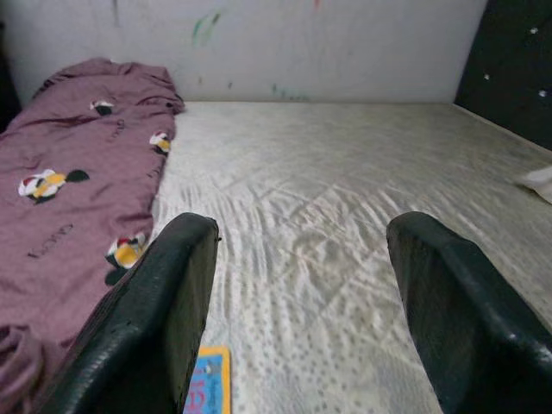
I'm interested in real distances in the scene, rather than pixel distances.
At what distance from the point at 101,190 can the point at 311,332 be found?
1.778ft

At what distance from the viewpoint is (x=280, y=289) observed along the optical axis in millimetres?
566

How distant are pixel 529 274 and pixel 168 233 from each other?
74.0cm

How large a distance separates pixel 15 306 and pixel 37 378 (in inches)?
7.35

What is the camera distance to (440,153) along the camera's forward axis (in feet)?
3.524

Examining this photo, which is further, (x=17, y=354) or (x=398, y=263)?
(x=17, y=354)

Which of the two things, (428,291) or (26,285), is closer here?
(428,291)

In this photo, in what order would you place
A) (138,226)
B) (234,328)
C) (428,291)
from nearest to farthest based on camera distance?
(428,291) → (234,328) → (138,226)

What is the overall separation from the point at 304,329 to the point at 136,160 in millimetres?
603

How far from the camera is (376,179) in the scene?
0.900 meters

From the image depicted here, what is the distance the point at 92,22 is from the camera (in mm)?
1192

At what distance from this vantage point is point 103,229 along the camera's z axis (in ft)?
2.082

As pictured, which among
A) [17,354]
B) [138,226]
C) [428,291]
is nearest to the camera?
[428,291]

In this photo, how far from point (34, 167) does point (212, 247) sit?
913 millimetres

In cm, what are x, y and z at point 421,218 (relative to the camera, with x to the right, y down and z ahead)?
(4.0, 0.4, 9.5)

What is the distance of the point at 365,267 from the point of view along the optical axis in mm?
618

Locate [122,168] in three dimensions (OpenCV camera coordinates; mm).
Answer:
(-368, -83, 835)

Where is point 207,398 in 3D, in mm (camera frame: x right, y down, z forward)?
(-80, 228, 409)

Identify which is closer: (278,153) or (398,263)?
(398,263)

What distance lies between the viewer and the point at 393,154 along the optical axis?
104.5cm

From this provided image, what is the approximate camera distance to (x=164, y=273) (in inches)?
2.60

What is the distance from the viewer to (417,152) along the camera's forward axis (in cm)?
106.9

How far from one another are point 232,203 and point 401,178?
0.455 metres
